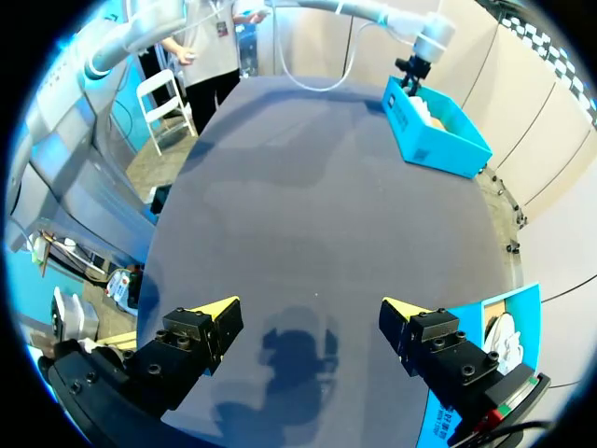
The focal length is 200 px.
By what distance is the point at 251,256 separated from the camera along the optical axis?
36.5 cm

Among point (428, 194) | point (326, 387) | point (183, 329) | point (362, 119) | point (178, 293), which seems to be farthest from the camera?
point (362, 119)

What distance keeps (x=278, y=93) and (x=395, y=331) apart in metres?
0.838

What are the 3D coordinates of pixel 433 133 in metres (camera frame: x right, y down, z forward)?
(0.311, -0.248, 0.389)

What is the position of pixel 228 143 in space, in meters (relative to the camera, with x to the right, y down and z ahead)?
(-0.246, -0.255, 0.502)

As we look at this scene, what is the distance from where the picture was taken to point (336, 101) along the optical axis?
633mm

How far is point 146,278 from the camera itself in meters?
0.321

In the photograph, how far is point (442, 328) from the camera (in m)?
0.065

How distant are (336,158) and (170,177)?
1.632 metres

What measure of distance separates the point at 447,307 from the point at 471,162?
0.447 metres

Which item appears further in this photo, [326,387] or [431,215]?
[431,215]

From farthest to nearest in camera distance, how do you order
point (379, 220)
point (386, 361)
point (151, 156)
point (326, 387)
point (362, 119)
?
point (151, 156) > point (362, 119) > point (379, 220) > point (386, 361) > point (326, 387)

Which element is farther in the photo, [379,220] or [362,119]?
[362,119]

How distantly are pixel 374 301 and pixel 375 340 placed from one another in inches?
2.92

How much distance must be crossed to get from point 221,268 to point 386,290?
323 millimetres

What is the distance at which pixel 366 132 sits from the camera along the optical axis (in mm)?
550

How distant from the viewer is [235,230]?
0.387 metres

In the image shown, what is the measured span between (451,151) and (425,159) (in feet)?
0.280

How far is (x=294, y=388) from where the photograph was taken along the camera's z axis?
0.857 ft

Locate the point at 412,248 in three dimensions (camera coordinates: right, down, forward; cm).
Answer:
(22.0, 4.1, 38.8)

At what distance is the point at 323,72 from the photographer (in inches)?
60.41

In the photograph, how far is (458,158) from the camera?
0.440 m
